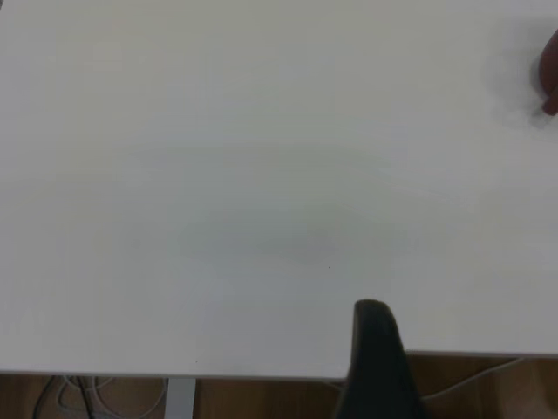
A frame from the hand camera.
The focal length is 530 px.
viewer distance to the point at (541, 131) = 54.6 centimeters
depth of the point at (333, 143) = 53.5 centimeters
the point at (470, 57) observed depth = 58.3 centimeters
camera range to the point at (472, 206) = 50.9 centimeters
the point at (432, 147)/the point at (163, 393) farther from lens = the point at (163, 393)
